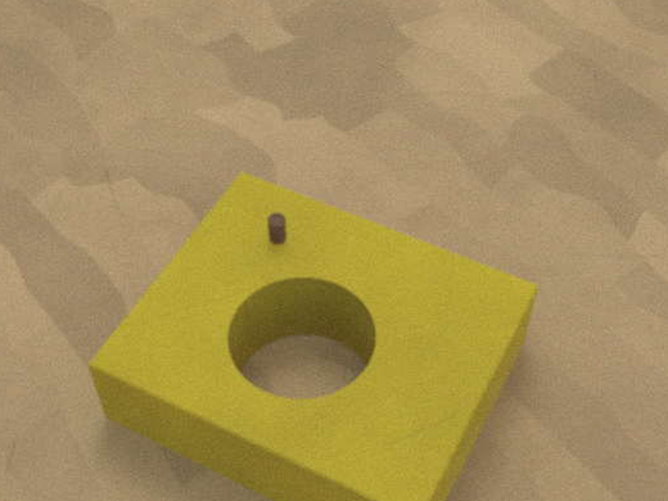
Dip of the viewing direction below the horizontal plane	50°
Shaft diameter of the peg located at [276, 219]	0.5 cm
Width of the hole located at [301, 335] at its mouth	3.6 cm
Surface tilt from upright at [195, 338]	90°
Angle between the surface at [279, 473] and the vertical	0°
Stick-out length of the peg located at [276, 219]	0.7 cm
